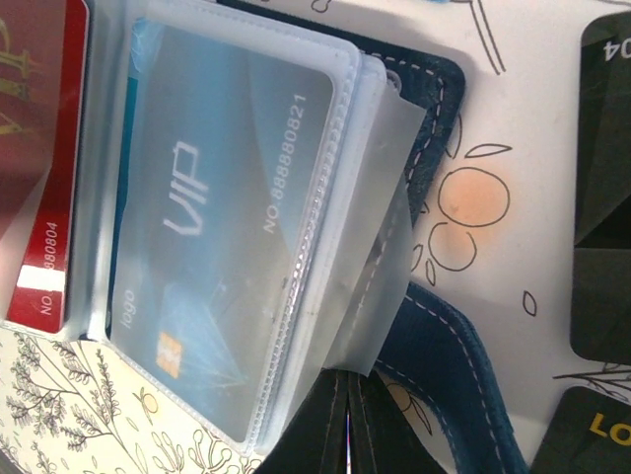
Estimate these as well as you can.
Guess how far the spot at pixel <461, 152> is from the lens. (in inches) Somewhere near 2.9 inches.
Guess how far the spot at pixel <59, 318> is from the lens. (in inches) Somewhere near 4.6 inches.
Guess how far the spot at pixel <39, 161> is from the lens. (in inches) Somewhere near 4.1 inches.
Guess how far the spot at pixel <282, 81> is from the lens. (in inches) Somewhere near 3.0 inches.
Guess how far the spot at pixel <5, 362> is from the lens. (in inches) Somewhere near 7.5 inches.
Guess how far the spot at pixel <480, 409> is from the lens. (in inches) Somewhere near 3.1 inches.
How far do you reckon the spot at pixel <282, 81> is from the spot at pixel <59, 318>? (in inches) They're about 3.5 inches apart.
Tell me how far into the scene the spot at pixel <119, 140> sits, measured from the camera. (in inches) I'd say 4.0 inches.
